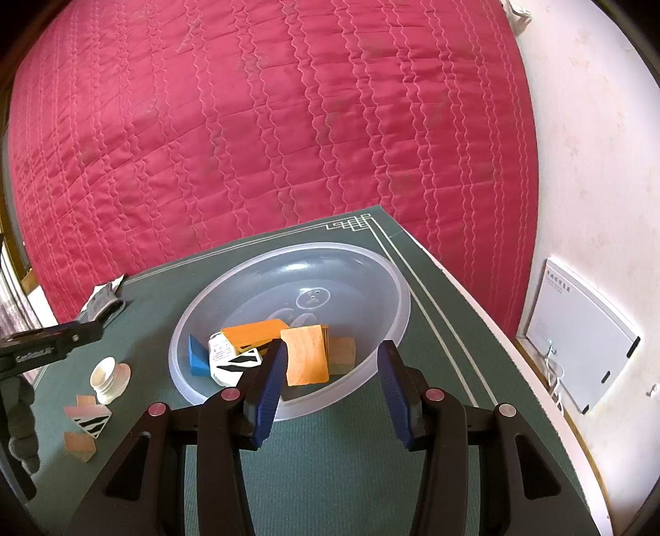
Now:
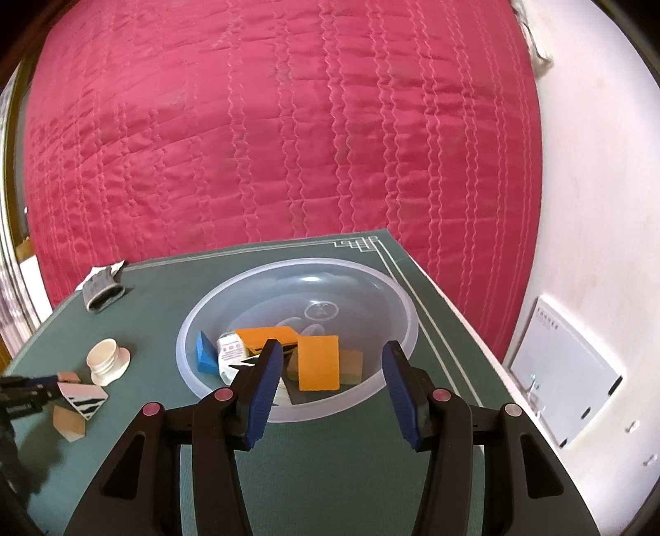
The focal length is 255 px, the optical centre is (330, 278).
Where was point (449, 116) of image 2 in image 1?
[429, 82]
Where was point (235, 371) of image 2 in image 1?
[225, 372]
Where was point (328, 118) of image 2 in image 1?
[303, 101]
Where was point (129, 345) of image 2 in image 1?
[130, 360]
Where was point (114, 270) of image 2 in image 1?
[114, 286]
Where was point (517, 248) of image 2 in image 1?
[518, 210]
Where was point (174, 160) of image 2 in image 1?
[156, 168]
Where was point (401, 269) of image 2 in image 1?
[395, 244]
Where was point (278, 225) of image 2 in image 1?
[269, 216]
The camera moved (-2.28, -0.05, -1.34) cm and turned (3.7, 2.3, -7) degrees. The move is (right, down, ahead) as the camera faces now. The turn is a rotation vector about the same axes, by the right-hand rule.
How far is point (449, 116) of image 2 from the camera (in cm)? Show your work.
Match in image 1: (429, 82)
Lens distortion: too large to triangulate
Depth by eye: about 41.8 cm
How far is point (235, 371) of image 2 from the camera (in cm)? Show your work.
Match in image 1: (225, 372)
Lens distortion: too large to triangulate
Depth by eye: about 17.9 cm
